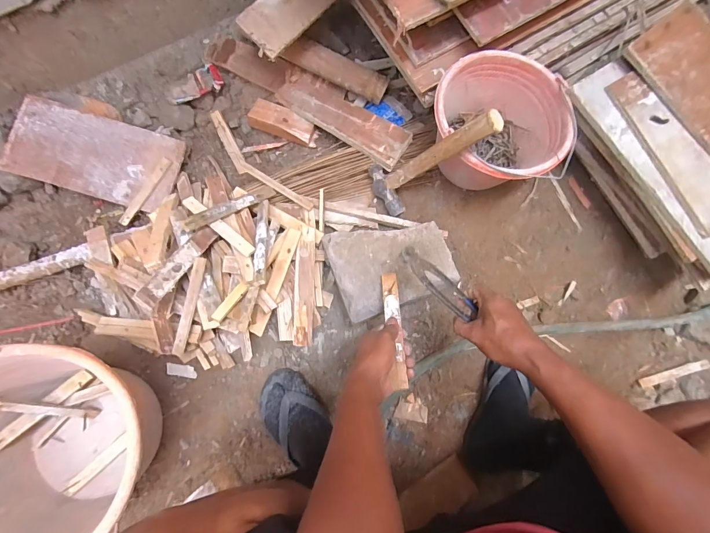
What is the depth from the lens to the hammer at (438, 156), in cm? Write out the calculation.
Opposite edges: (372, 190), (504, 126)
Actual size across the line of sight ≈ 26.0 cm
Size in the image = √((504 - 372)² + (190 - 126)²) = 147 px
Focal length ≈ 370 px
Distance = focal length × actual size / size in the image = 370 × 26.0 / 147 = 65.4 cm
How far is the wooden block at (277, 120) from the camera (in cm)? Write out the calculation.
Opposite edges: (249, 111), (315, 135)
Actual size across the line of sight ≈ 15.5 cm
Size in the image = √((315 - 249)² + (135 - 111)²) = 70 px
Distance = focal length × actual size / size in the image = 370 × 15.5 / 70 = 81.9 cm
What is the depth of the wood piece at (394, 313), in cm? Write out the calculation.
Opposite edges: (391, 273), (399, 391)
Actual size across the line of sight ≈ 18.7 cm
Size in the image = √((399 - 391)² + (391 - 273)²) = 118 px
Distance = focal length × actual size / size in the image = 370 × 18.7 / 118 = 58.6 cm
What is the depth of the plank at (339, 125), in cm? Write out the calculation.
Opposite edges: (287, 82), (403, 153)
Actual size across the line of sight ≈ 28.8 cm
Size in the image = √((403 - 287)² + (153 - 82)²) = 136 px
Distance = focal length × actual size / size in the image = 370 × 28.8 / 136 = 78.4 cm
